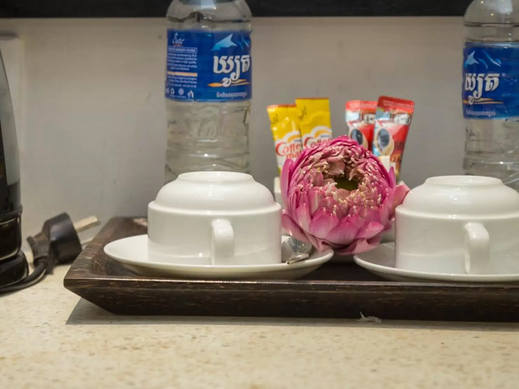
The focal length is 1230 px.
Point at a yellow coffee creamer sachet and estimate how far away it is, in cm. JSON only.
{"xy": [285, 132], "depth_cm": 90.0}
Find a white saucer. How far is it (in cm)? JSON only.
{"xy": [153, 268], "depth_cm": 76.0}
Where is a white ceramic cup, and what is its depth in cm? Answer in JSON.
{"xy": [464, 228], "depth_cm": 74.0}
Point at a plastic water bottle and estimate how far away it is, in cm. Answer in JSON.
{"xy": [510, 84], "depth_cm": 83.9}
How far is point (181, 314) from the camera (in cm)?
75.2
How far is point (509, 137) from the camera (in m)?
0.921
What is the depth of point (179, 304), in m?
0.746
